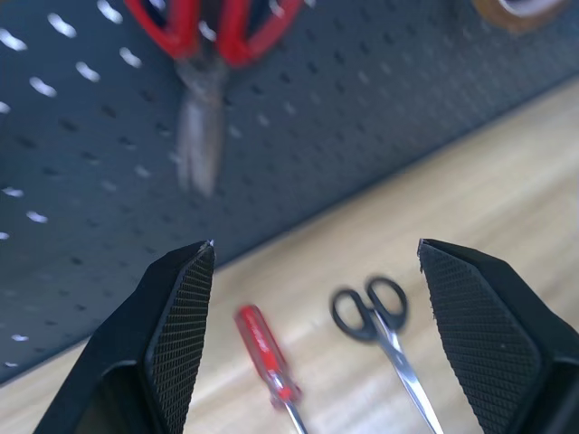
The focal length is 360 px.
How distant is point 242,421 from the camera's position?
0.250 m

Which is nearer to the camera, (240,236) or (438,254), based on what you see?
(438,254)

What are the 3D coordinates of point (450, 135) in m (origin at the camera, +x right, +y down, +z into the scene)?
(0.194, -0.100, 0.427)

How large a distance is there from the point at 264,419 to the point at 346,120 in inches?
9.74

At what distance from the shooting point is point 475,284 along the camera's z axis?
76 millimetres

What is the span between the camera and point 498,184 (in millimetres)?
365

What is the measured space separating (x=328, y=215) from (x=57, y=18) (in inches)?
10.42

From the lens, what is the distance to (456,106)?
39.5cm

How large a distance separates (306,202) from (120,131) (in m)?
0.195

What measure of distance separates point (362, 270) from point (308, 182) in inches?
3.88

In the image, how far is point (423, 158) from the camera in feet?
1.327

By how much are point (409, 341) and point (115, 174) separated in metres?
0.246

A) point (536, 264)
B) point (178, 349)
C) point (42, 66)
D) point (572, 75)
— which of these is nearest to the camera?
point (178, 349)

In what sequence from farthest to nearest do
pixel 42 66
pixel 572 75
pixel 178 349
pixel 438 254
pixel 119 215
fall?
1. pixel 572 75
2. pixel 119 215
3. pixel 42 66
4. pixel 438 254
5. pixel 178 349

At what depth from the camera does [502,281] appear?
0.073 meters

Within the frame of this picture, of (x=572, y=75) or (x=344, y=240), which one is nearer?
(x=344, y=240)

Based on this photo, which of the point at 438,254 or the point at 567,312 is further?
the point at 567,312

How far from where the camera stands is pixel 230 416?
0.253 metres

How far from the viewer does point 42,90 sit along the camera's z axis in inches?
7.10

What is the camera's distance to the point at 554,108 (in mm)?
441

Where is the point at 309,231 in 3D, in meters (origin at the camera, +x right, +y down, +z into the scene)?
(0.020, 0.014, 0.352)

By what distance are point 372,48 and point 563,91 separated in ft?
1.163

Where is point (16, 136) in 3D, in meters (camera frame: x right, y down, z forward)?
(-0.147, -0.044, 0.188)
